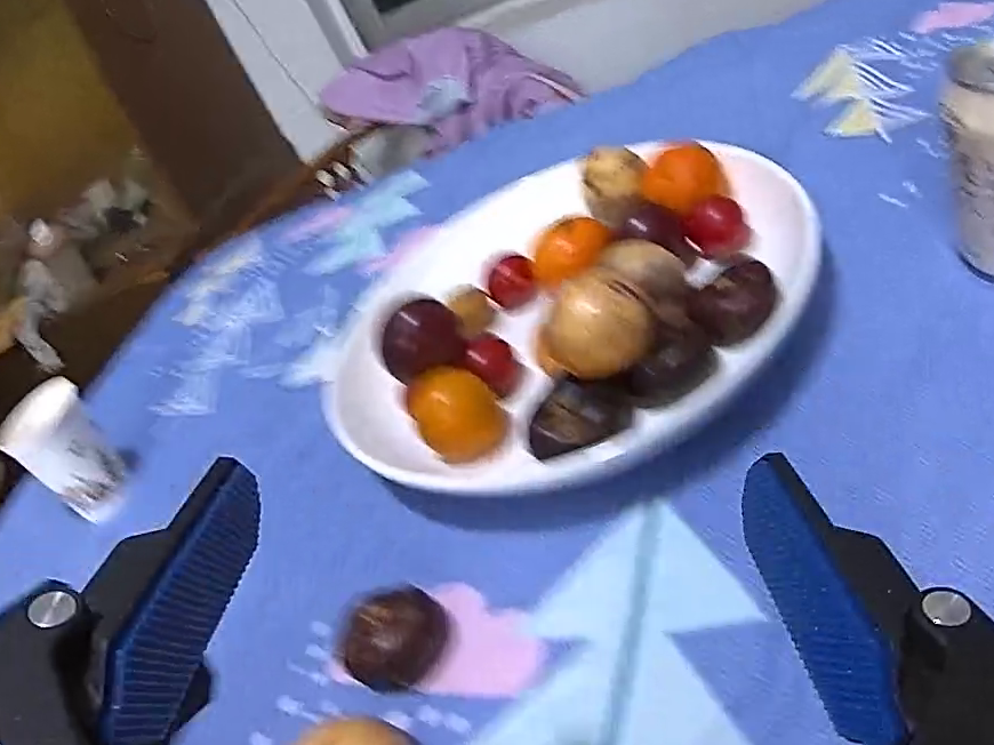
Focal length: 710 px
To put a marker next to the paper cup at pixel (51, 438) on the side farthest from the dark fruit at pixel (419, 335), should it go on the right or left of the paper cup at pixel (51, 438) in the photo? Left.
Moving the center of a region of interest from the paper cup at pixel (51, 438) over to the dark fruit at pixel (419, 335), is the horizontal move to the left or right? Right.
